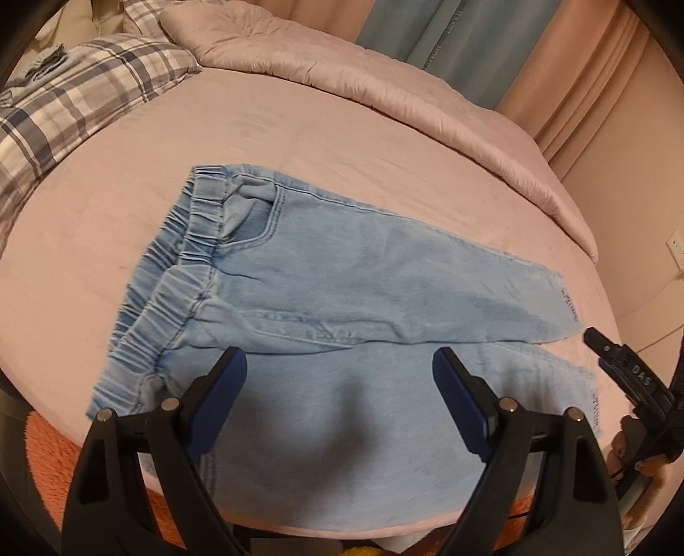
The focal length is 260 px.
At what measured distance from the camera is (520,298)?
324 mm

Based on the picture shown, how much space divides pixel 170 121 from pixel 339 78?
40.6cm

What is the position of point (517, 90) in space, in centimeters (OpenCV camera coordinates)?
(91.4, -100.0, 87.2)

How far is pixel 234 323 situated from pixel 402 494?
0.176 meters

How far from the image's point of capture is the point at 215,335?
15.8 centimetres

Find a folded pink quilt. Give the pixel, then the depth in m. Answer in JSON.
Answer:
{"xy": [342, 73], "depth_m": 0.492}

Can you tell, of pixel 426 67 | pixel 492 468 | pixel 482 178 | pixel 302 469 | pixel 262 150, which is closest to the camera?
pixel 492 468

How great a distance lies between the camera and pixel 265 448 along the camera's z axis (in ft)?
0.459

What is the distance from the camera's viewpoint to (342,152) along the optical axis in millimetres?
367

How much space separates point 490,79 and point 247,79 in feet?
3.945

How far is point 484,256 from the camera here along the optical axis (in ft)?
1.123

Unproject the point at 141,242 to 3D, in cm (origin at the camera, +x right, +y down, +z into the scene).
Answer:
(-18.3, -3.4, 18.3)

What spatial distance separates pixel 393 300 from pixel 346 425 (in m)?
0.115

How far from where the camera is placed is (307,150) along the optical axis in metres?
0.339

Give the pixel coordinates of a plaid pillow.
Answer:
(72,98)

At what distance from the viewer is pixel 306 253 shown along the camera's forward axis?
233mm

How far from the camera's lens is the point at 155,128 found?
0.275m

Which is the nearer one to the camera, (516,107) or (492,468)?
(492,468)

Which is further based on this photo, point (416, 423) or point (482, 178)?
point (482, 178)
